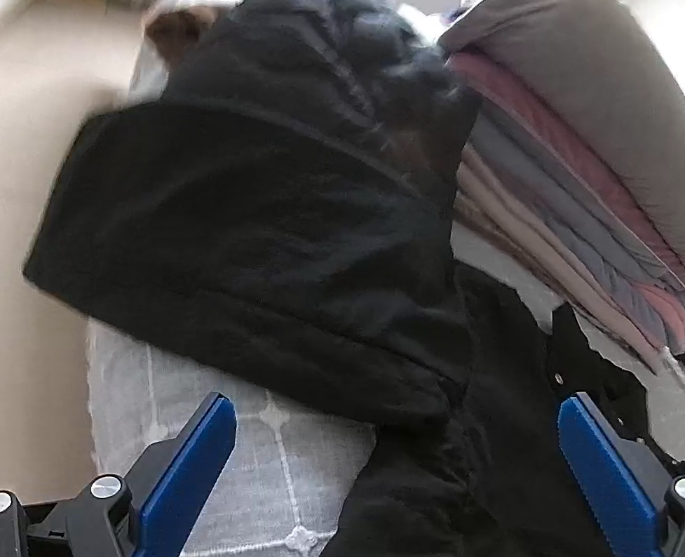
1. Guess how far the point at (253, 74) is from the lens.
31.2 centimeters.
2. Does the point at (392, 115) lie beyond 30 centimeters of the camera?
Yes.
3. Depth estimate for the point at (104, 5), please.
161.6 centimeters.
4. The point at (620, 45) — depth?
49.6 centimeters.
